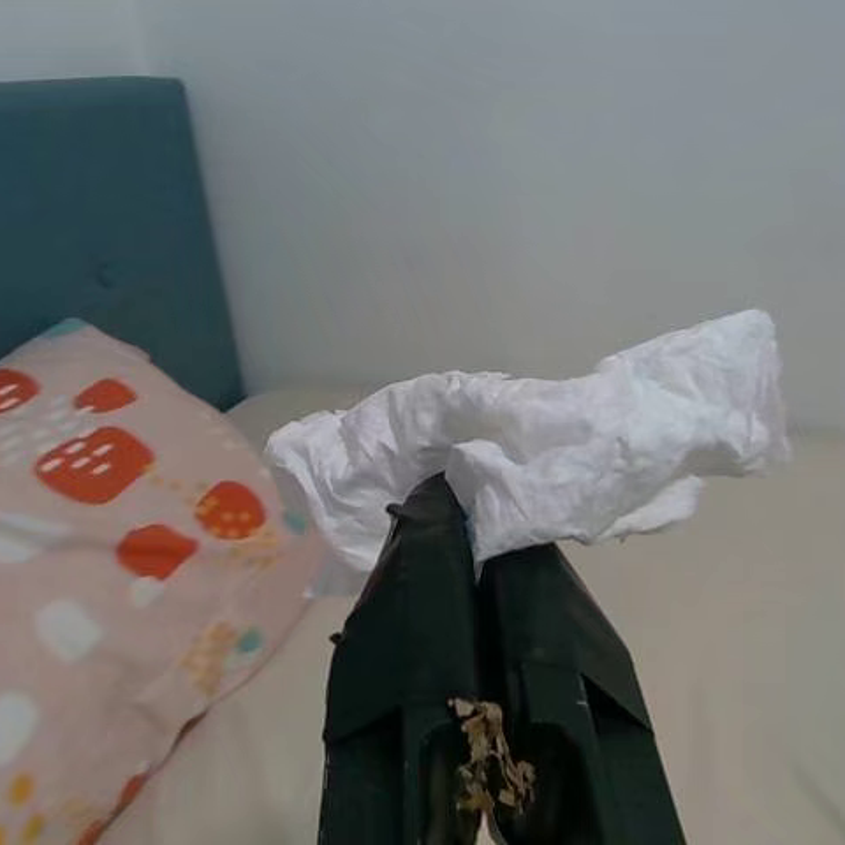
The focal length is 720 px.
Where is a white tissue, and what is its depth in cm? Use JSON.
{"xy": [602, 456], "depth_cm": 8.1}
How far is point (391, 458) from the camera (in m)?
0.109
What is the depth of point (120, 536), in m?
0.556
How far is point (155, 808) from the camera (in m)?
0.512
